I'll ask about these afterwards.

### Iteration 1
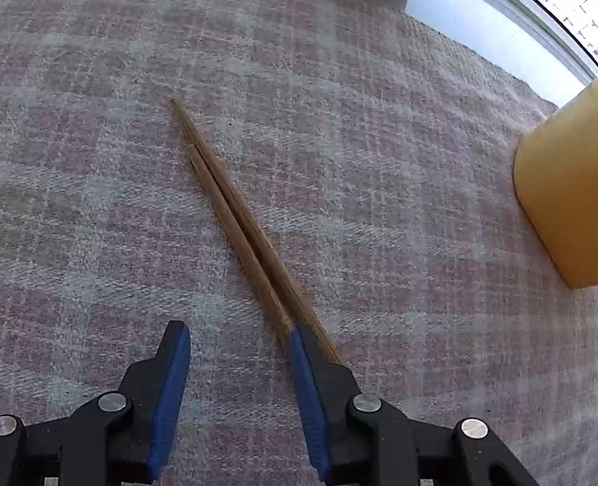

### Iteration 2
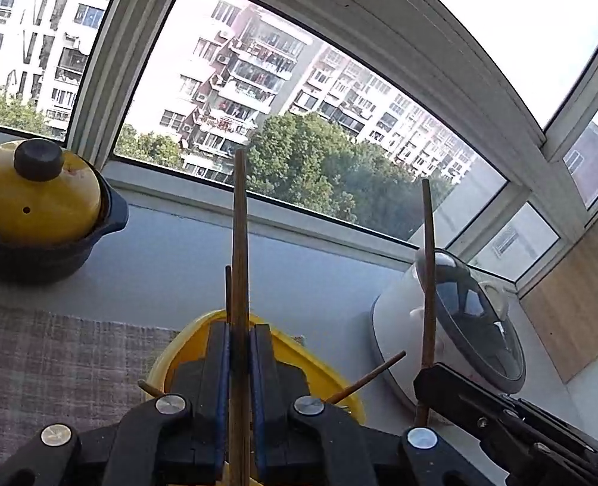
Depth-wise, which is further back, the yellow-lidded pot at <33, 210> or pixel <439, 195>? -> Probably pixel <439, 195>.
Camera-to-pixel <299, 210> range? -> Estimated at 66.7 cm.
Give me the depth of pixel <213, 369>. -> 9.0 cm or so.
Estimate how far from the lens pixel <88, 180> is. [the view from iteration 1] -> The camera is 12.3 cm from pixel <88, 180>.
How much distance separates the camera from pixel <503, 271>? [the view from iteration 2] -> Estimated at 126.1 cm.
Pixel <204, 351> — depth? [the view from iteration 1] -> Approximately 12.5 cm.
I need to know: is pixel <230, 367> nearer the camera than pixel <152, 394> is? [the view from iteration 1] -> No.
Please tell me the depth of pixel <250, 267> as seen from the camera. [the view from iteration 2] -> The depth is 51.8 cm.
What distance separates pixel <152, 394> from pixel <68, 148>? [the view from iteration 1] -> About 10.5 cm.
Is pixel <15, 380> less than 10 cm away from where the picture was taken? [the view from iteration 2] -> No.
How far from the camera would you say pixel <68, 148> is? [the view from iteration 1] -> Estimated at 12.3 cm.
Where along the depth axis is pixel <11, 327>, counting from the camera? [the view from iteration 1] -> It's roughly 9.9 cm from the lens.
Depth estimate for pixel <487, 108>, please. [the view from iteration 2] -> Maybe 53.8 cm.
